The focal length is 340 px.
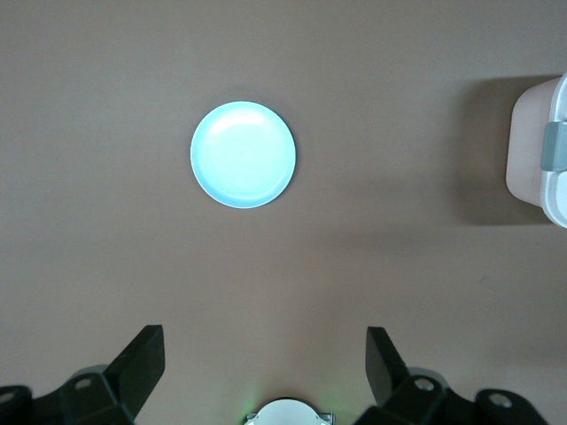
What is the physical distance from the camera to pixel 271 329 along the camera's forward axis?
695mm

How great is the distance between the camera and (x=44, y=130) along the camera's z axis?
62.2 cm

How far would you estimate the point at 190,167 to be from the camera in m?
0.628

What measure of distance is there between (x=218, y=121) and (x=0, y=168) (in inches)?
16.92

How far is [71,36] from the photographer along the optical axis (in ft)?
1.919

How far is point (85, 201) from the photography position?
2.132ft

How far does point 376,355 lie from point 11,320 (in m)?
0.860

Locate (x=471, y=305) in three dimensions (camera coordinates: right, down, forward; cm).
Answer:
(36.3, 17.4, 66.7)

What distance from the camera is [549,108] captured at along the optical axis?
0.457 m

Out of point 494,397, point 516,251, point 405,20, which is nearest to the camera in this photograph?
point 494,397

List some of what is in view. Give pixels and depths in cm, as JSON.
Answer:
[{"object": "white lidded box", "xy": [541, 150], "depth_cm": 48.6}, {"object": "light blue plate", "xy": [242, 155], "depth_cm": 61.2}]

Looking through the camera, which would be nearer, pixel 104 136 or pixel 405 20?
pixel 405 20

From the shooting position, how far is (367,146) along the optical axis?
1.992 ft

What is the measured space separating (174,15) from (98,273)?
1.642 feet

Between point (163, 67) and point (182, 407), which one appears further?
point (182, 407)

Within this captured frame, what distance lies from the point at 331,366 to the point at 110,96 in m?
0.672

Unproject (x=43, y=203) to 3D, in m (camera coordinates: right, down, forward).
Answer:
(-0.466, -0.025, 0.654)

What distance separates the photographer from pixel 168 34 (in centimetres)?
57.8
